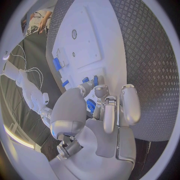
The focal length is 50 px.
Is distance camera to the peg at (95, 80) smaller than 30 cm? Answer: yes
